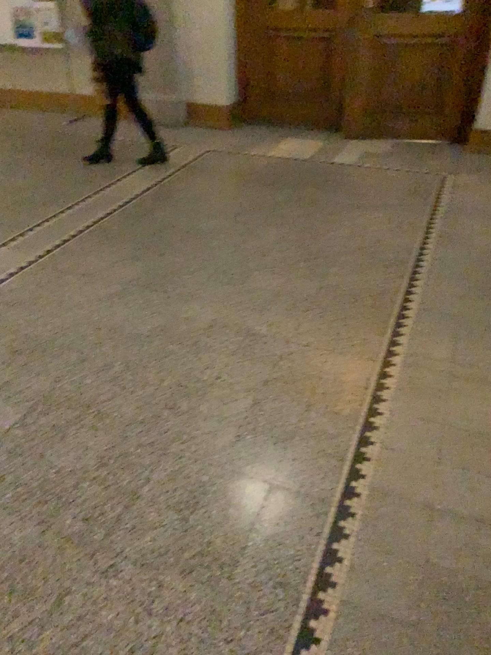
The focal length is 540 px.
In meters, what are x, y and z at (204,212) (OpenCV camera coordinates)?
(-0.28, -0.77, 3.85)

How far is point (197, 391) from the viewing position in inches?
87.0

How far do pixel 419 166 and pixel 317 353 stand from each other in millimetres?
2999

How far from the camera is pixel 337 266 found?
3.14 metres

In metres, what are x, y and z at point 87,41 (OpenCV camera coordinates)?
(-1.22, -2.16, 4.18)

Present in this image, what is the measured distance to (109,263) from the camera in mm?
3176

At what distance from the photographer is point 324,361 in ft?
7.79

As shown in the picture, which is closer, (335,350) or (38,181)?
(335,350)

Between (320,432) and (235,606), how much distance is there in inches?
28.4

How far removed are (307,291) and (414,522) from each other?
1462 millimetres

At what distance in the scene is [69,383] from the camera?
7.38ft

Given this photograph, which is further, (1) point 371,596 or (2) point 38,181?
(2) point 38,181

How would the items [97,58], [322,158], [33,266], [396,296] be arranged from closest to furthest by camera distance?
[396,296], [33,266], [97,58], [322,158]

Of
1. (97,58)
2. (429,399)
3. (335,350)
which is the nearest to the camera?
(429,399)

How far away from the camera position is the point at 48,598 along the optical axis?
1475mm

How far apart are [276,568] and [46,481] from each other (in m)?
0.82

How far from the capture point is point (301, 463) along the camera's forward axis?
1.88m

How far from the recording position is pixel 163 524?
65.8 inches

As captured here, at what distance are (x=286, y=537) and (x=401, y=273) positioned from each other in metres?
1.85

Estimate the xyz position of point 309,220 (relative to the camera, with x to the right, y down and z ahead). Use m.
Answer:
(0.45, -0.69, 3.72)

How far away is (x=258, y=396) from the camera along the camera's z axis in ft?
7.15

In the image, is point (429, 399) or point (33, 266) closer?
point (429, 399)

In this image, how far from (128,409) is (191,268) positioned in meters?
1.20
